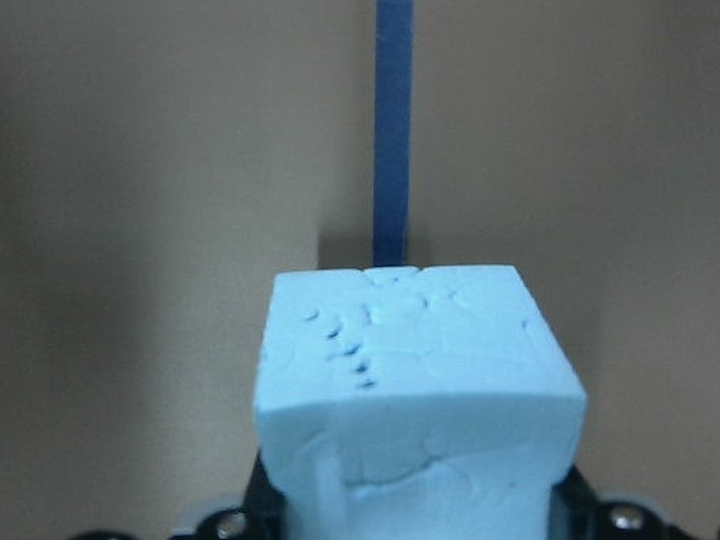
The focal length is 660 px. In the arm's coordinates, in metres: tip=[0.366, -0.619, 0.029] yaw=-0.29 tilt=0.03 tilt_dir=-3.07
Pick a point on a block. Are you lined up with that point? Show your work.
Block: at (418, 404)
Spot straight below the gripper: (405, 456)
Error right in the image ≈ 0.001 m
Error up in the image ≈ 0.028 m
Image right, in the arm's axes = (cos(yaw), sin(yaw)) = (cos(-0.29), sin(-0.29)) = (0.958, -0.286)
Image up, in the arm's axes = (-sin(yaw), cos(yaw)) = (0.286, 0.958)
Move = error right * image right + error up * image up = 0.001 * (0.958, -0.286) + 0.028 * (0.286, 0.958) = (0.009, 0.027) m
Target = tip + move = (0.366, -0.619) + (0.009, 0.027) = (0.375, -0.592) m
Distance to move = sqrt(0.009^2 + 0.027^2) = 0.028 m
Lined up (within 0.02 m)? 0.028 >= 0.02, so no
